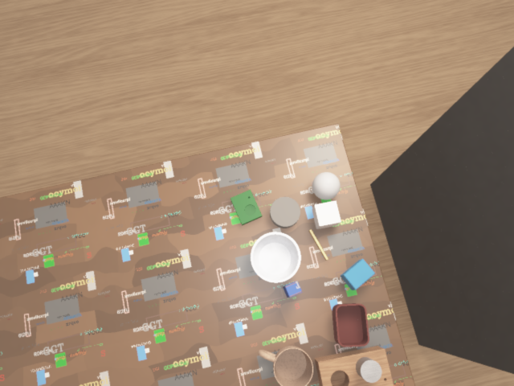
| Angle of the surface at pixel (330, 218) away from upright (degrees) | 90° |
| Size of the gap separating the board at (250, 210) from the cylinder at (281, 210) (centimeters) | 1.6 centimetres |
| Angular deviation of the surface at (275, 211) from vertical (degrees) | 90° |
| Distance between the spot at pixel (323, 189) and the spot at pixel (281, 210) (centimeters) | 9.4 centimetres |
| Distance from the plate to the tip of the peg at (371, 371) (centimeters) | 3.8 centimetres |
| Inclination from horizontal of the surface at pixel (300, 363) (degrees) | 0° |
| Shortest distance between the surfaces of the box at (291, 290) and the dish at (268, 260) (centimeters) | 0.9 centimetres |
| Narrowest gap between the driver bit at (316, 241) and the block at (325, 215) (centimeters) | 0.9 centimetres |
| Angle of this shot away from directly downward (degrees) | 13° |
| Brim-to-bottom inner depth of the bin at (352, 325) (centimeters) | 3.6 centimetres |
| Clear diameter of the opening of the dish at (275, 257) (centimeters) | 8.9 centimetres |
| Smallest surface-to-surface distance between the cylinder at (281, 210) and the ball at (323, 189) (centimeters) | 4.0 centimetres |
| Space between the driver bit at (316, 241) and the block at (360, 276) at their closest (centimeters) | 3.9 centimetres |
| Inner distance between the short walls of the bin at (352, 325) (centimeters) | 7.1 centimetres |
